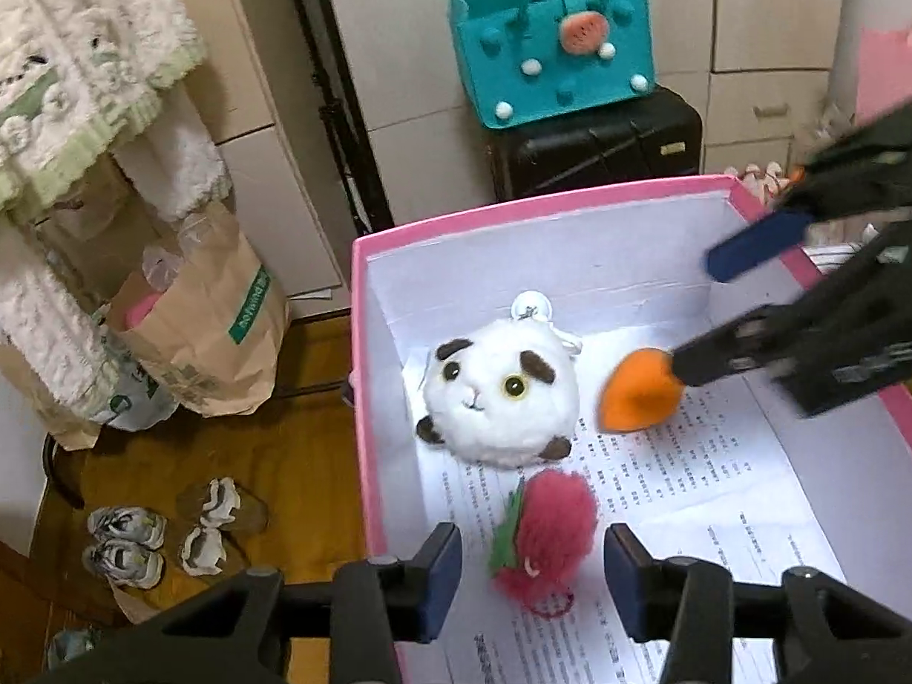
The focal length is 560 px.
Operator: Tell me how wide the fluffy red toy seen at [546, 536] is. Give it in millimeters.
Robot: 39mm
